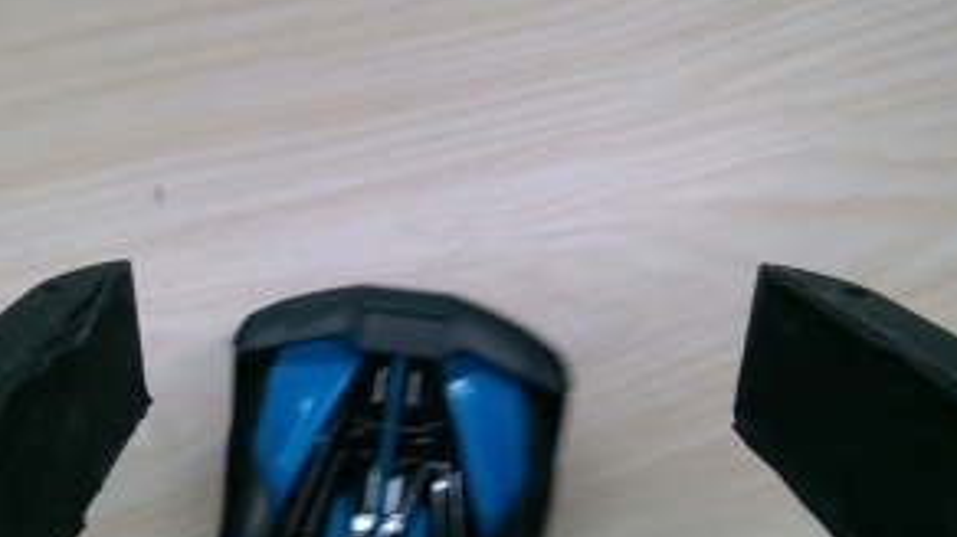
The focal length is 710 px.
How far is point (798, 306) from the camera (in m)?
0.085
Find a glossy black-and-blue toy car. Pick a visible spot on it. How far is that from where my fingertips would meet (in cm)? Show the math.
Where the fingertips would meet: at (437, 309), depth ≈ 11.4 cm
Glossy black-and-blue toy car: at (398, 401), depth ≈ 13.9 cm
Ahead = object depth - fingertip depth = 13.9 - 11.4 = 2.5 cm
Right of the fingertips ≈ -0.5 cm
Down from the fingertips ≈ 2.0 cm
Straight-line distance = sqrt(ahead^2 + right^2 + down^2) = sqrt(2.5^2 + (-0.5)^2 + 2.0^2) = 3.2 cm
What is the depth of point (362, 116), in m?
0.213
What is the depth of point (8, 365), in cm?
6.9
